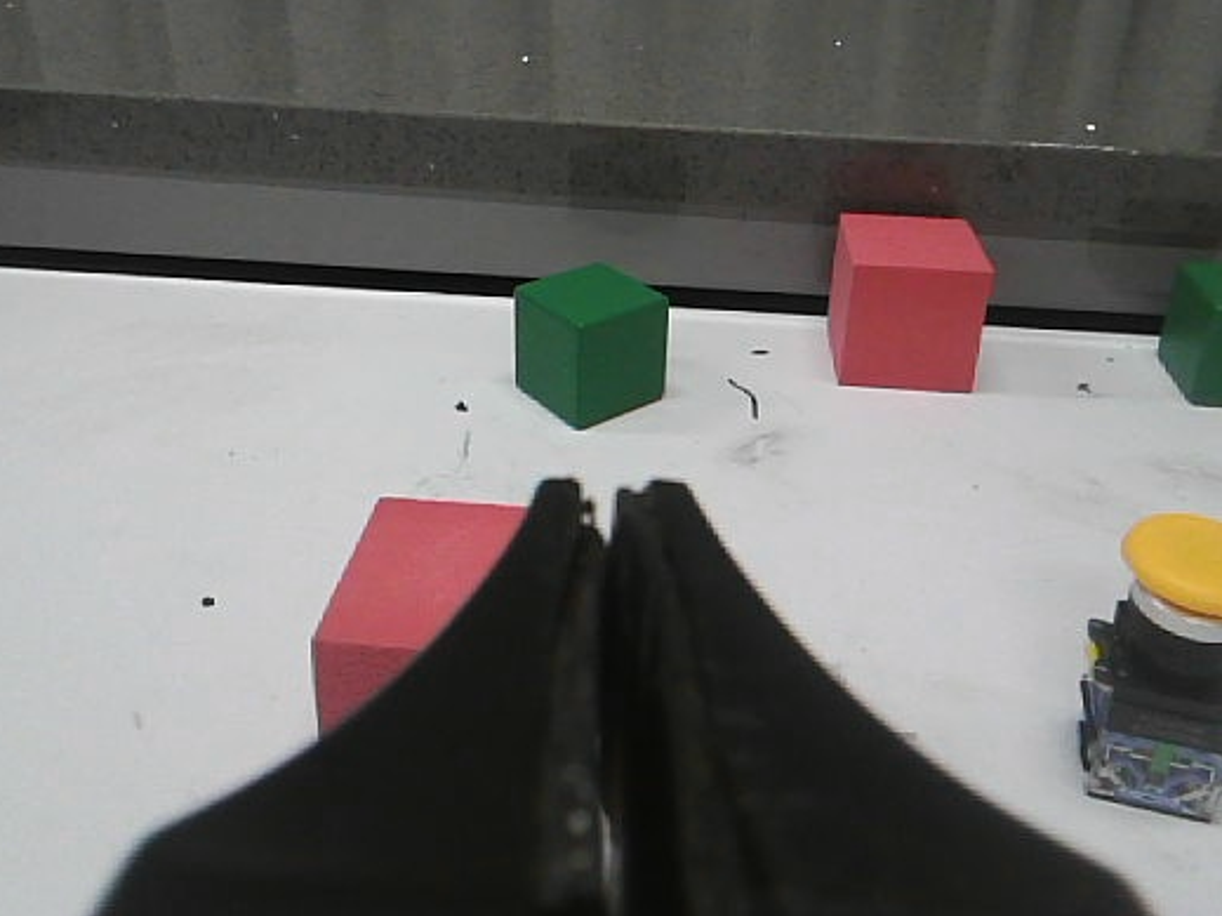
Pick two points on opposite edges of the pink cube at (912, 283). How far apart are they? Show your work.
Physical size ≈ 7.9 cm
Opposite edges: (906, 386), (916, 217)
Apparent size = √((916 - 906)² + (386 - 217)²) = 169 px
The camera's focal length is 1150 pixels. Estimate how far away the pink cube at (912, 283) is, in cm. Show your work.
Depth = focal length · physical size / apparent size = 1150 · 7.9 / 169 = 53.8 cm
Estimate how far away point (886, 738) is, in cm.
7.4
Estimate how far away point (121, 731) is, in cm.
32.9
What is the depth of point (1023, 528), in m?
0.430
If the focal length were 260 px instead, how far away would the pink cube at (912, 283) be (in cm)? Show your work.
Depth = focal length · physical size / apparent size = 260 · 7.9 / 169 = 12.2 cm
